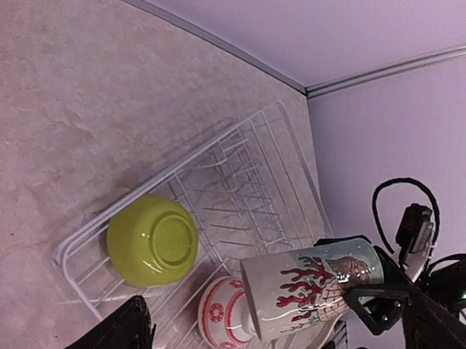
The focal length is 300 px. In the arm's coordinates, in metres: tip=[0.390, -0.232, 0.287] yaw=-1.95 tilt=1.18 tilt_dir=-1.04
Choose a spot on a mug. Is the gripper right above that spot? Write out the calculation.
Mug: pixel (294, 287)
Where the gripper would land: (53, 271)
Gap right in the image: about 0.156 m
Gap up in the image: about 0.001 m
Image right, in the arm's axes = (cos(yaw), sin(yaw)) = (cos(-1.95), sin(-1.95)) = (-0.370, -0.929)
Image up, in the arm's axes = (-sin(yaw), cos(yaw)) = (0.929, -0.370)
Move = gap right * image right + gap up * image up = 0.156 * (-0.370, -0.929) + 0.001 * (0.929, -0.370) = (-0.057, -0.145) m
New position = tip + move = (0.390, -0.232) + (-0.057, -0.145) = (0.333, -0.377) m
Length of the move = sqrt((-0.057)^2 + (-0.145)^2) = 0.156 m
Lined up (within 0.02 m)? 0.156 >= 0.02, so no
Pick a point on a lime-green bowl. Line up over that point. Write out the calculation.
Lime-green bowl: pixel (151, 235)
Where the gripper would land: (53, 271)
Gap right in the image: about 0.079 m
Gap up in the image: about 0.049 m
Image right, in the arm's axes = (cos(yaw), sin(yaw)) = (cos(-1.95), sin(-1.95)) = (-0.370, -0.929)
Image up, in the arm's axes = (-sin(yaw), cos(yaw)) = (0.929, -0.370)
Move = gap right * image right + gap up * image up = 0.079 * (-0.370, -0.929) + 0.049 * (0.929, -0.370) = (0.016, -0.092) m
New position = tip + move = (0.390, -0.232) + (0.016, -0.092) = (0.406, -0.324) m
Length of the move = sqrt(0.016^2 + (-0.092)^2) = 0.093 m
Already lined up (within 0.02 m)? 0.093 >= 0.02, so no
